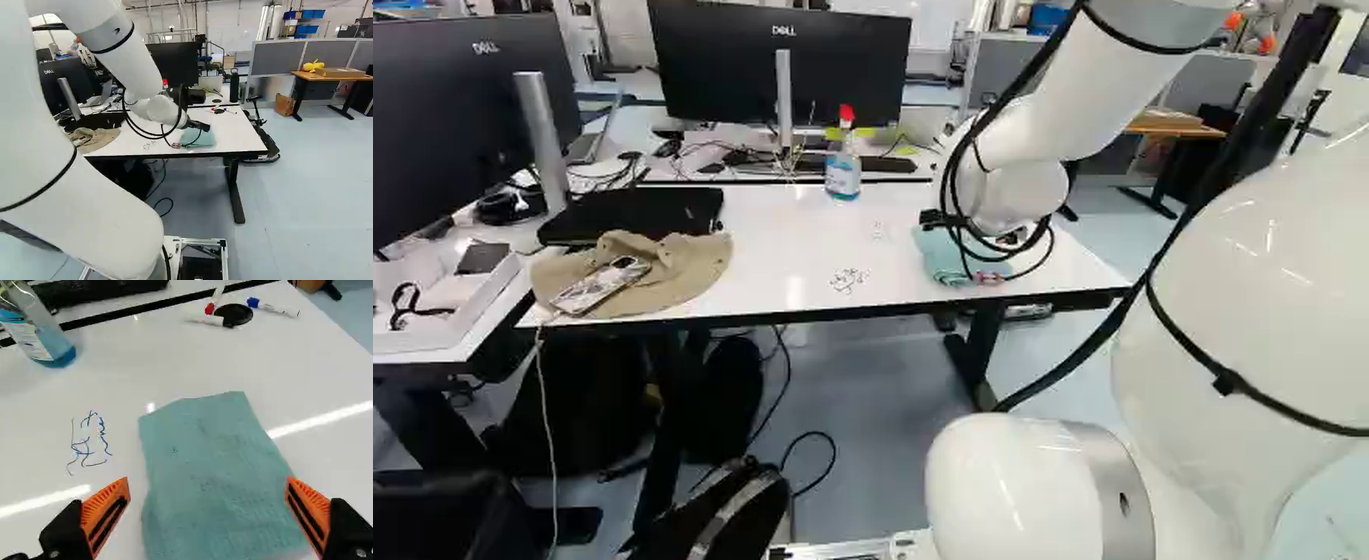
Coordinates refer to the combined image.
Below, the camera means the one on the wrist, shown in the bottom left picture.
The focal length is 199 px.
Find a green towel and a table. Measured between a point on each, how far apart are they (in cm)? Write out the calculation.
Green towel: at (210, 513), depth ≈ 22.4 cm
Table: at (6, 438), depth ≈ 31.9 cm
Offset in the image plane ≈ 34.3 cm
Depth offset = 31.9 - 22.4 = 9.5 cm
Straight-line distance = √(offset in the image plane² + depth offset²) = √(34.3² + 9.5²) = 35.6 cm
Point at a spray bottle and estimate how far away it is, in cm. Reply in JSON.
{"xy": [40, 326], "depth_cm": 33.1}
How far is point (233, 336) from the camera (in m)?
0.420
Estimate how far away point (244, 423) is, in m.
0.289
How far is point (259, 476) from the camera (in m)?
0.247
